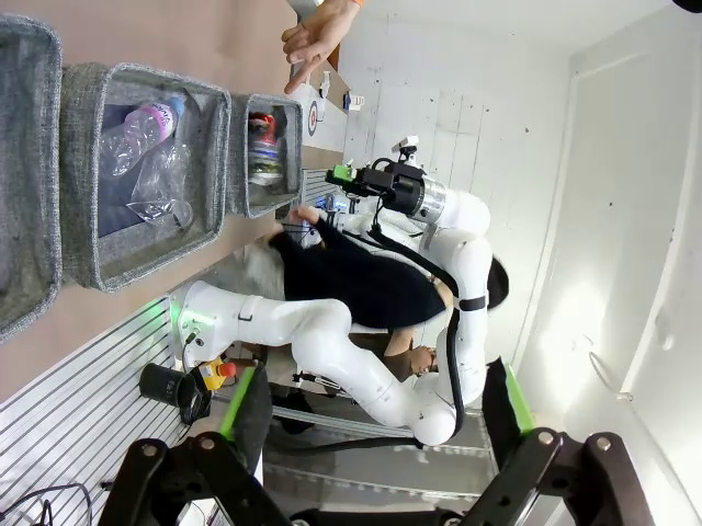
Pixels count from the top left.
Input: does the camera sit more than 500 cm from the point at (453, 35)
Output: no
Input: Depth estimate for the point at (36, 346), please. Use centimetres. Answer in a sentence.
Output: The depth of the point at (36, 346) is 31 cm.
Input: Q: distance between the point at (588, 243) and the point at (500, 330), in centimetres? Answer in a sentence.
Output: The 3D distance between the point at (588, 243) and the point at (500, 330) comes to 136 cm.
